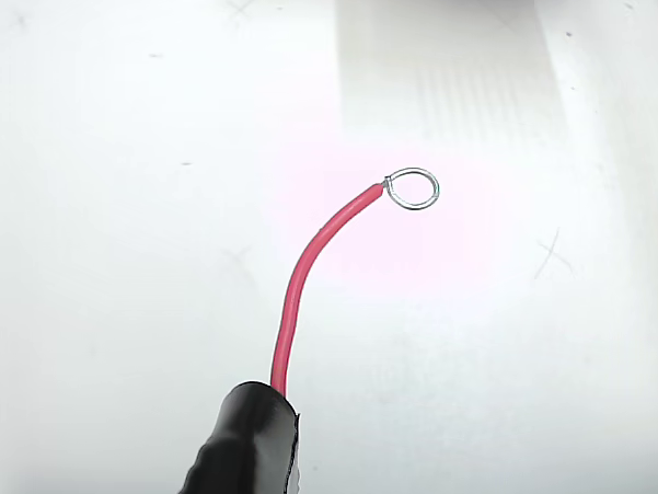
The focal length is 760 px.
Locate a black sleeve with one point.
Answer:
(243, 448)

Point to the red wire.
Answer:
(302, 277)

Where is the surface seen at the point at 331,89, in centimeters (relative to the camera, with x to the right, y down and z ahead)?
(0.1, -6.1, 28.6)

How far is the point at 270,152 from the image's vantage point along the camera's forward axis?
0.894ft

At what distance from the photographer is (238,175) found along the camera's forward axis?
0.268 metres

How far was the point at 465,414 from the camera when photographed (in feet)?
0.735

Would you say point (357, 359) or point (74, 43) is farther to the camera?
point (74, 43)

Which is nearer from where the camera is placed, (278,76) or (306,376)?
(306,376)

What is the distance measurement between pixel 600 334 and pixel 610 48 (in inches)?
5.32

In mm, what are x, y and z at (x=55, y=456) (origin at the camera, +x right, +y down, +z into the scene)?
(-89, 68, 220)

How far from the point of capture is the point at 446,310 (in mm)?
241

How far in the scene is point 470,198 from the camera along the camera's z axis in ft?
0.854

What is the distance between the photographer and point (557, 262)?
0.249 meters

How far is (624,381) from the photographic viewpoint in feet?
0.745

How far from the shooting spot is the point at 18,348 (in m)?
0.237

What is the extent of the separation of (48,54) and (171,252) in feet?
0.390

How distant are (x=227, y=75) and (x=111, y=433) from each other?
0.146 m

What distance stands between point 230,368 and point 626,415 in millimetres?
129
